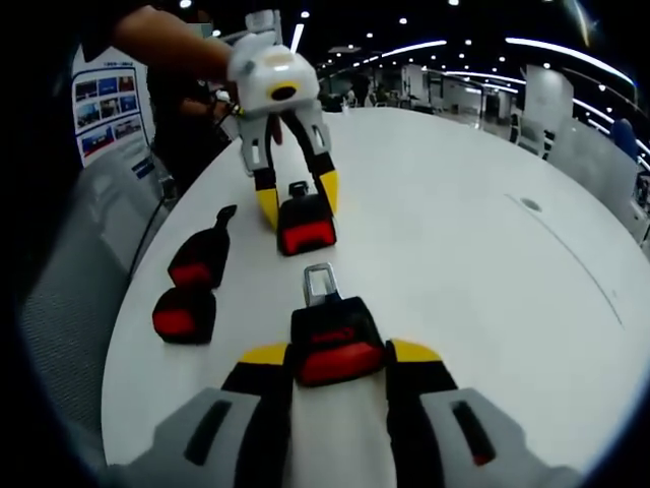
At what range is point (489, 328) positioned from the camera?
0.12 m

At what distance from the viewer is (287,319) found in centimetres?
14.7

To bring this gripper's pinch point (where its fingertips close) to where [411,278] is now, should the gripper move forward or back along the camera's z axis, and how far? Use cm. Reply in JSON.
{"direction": "forward", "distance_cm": 3.9}

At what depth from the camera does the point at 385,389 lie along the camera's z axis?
10.3 centimetres

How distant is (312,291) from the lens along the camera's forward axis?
0.16 metres

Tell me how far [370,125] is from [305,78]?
65.0 cm

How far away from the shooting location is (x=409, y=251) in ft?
0.61

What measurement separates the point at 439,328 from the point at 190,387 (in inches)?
7.16

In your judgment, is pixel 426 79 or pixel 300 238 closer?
pixel 300 238

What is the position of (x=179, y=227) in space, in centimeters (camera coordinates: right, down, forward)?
(-23.9, -3.4, 27.4)

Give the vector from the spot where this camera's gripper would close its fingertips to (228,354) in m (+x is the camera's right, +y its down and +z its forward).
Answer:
(-0.078, 0.013, 0.001)

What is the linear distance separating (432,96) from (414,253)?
6.30 metres

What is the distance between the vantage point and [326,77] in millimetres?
4532

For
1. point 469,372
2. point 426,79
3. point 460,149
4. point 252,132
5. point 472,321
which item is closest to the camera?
point 469,372

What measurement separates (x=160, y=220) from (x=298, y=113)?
0.31 m

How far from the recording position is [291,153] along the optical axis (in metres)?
0.47

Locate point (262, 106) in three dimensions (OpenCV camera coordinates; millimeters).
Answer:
(-64, -132, 159)

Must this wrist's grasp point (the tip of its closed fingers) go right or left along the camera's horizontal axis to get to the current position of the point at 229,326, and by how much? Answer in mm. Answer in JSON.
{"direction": "left", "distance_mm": 83}

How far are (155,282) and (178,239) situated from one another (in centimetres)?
8.1

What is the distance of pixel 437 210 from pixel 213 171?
0.52 meters

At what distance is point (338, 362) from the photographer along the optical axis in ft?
0.33

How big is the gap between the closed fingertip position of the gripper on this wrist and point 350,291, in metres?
0.05

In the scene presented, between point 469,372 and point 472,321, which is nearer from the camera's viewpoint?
point 469,372

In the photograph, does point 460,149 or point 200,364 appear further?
point 460,149

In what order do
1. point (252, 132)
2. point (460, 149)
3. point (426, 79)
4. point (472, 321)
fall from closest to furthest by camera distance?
point (472, 321) < point (252, 132) < point (460, 149) < point (426, 79)

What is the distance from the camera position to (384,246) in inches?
7.70

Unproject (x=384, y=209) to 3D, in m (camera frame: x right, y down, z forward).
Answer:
(0.061, -0.045, 0.242)
